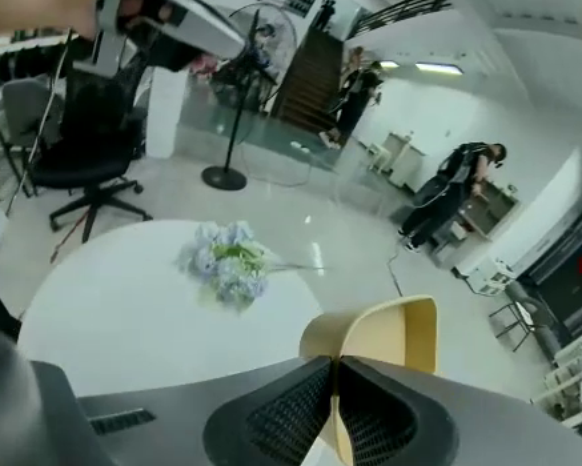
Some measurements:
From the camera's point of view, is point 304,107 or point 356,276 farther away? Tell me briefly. That would be point 304,107.
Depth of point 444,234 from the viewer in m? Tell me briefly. I'd say 2.3 metres.
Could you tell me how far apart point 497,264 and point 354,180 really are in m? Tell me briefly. I get 2.3 metres.
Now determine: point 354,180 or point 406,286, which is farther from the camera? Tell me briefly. Point 354,180 lies farther out.
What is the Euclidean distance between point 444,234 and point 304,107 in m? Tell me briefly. Looks like 3.5 metres.
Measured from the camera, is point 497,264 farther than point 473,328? Yes.
